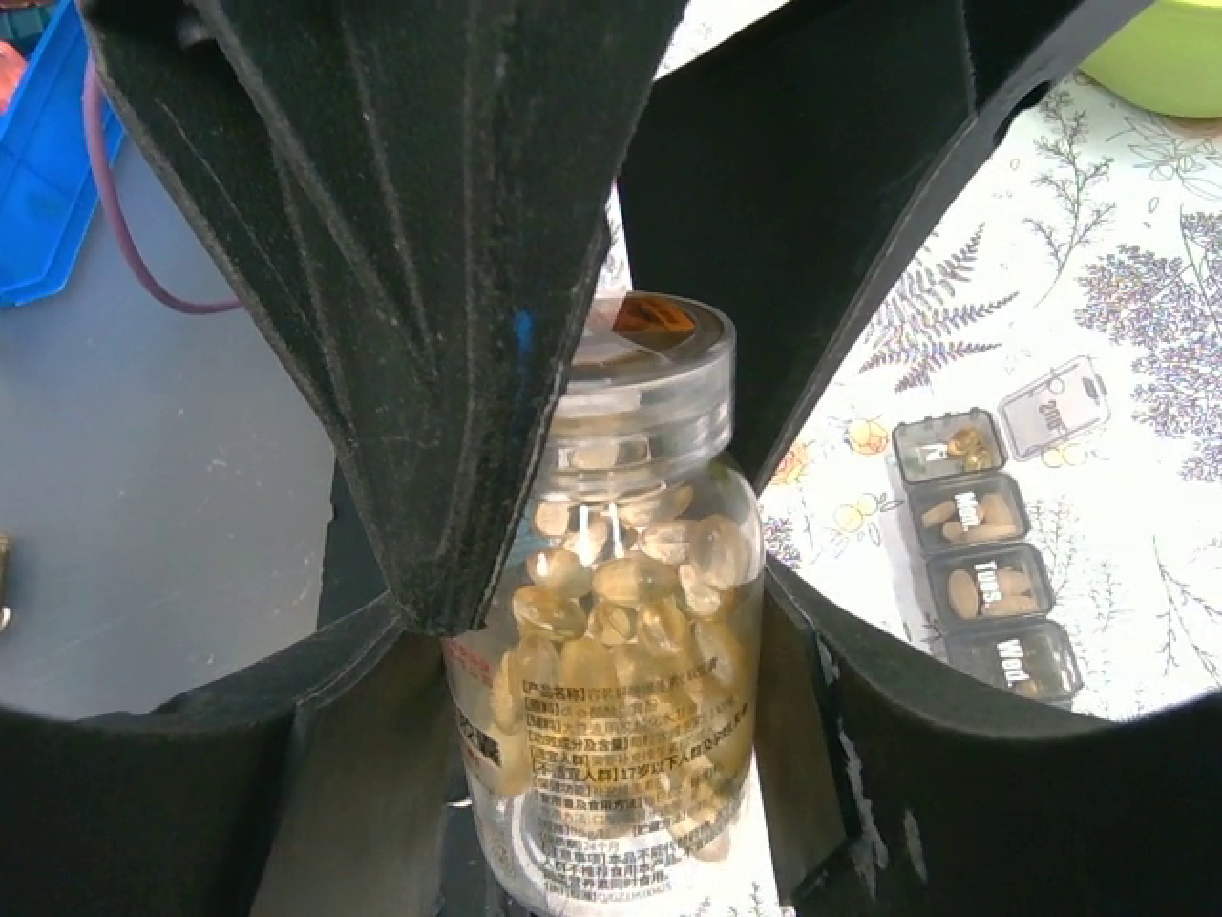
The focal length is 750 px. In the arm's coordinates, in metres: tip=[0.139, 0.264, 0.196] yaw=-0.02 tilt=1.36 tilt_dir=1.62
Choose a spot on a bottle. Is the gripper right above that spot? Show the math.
Bottle: pixel (604, 679)
Going straight down, the gripper lands at: (604, 563)
Error right in the image: about 0.014 m
Error up in the image: about -0.031 m
Image right, in the arm's axes = (cos(yaw), sin(yaw)) = (cos(-0.02), sin(-0.02)) = (1.000, -0.020)
Image up, in the arm's axes = (-sin(yaw), cos(yaw)) = (0.020, 1.000)
Move = error right * image right + error up * image up = 0.014 * (1.000, -0.020) + (-0.031) * (0.020, 1.000) = (0.013, -0.031) m
Goal = tip + move = (0.139, 0.264) + (0.013, -0.031) = (0.152, 0.233) m
Distance to move = sqrt(0.013^2 + (-0.031)^2) = 0.034 m
Lined up (within 0.02 m)? 0.034 >= 0.02, so no
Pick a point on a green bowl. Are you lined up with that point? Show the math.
Green bowl: pixel (1159, 62)
Going straight down, the gripper lands at: (604, 563)
Error right in the image: about 0.198 m
Error up in the image: about 0.240 m
Image right, in the arm's axes = (cos(yaw), sin(yaw)) = (cos(-0.02), sin(-0.02)) = (1.000, -0.020)
Image up, in the arm's axes = (-sin(yaw), cos(yaw)) = (0.020, 1.000)
Move = error right * image right + error up * image up = 0.198 * (1.000, -0.020) + 0.240 * (0.020, 1.000) = (0.203, 0.236) m
Goal = tip + move = (0.139, 0.264) + (0.203, 0.236) = (0.342, 0.500) m
Distance to move = sqrt(0.203^2 + 0.236^2) = 0.311 m
Lined up (within 0.02 m)? 0.311 >= 0.02, so no
